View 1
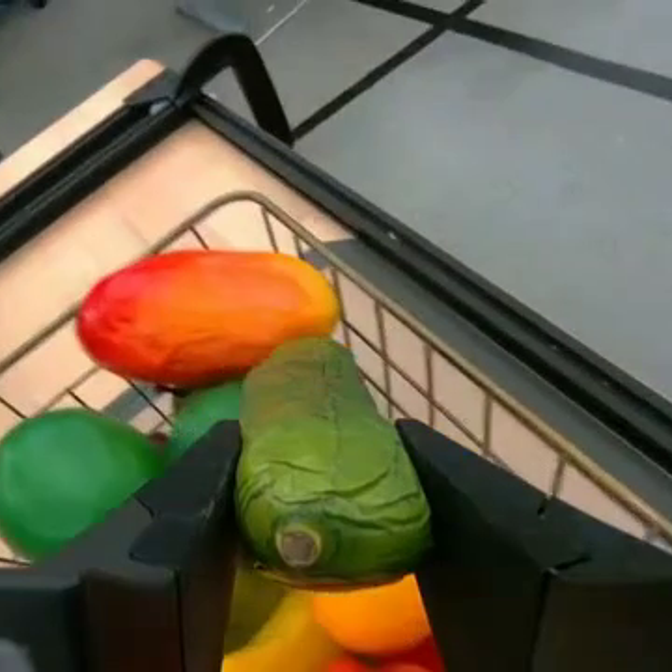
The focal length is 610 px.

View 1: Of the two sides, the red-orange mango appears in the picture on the left.
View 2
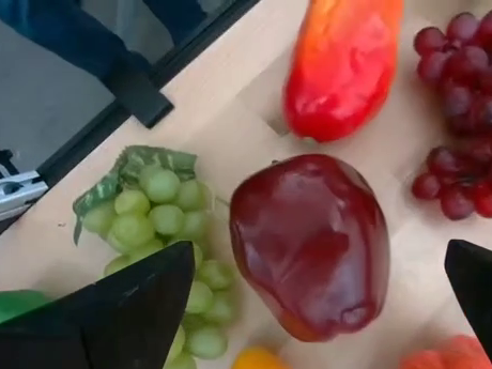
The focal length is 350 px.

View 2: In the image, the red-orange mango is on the right.
